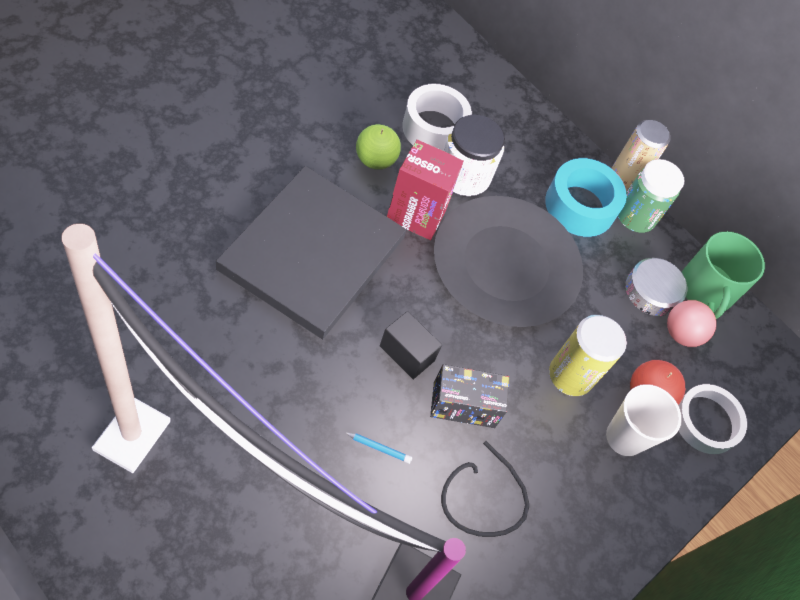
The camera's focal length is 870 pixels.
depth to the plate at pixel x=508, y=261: 4.2 ft
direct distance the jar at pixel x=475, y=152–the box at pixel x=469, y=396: 1.2 ft
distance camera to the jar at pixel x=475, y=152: 4.1 ft
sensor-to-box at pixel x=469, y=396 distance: 3.7 ft
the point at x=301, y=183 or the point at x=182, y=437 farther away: the point at x=301, y=183
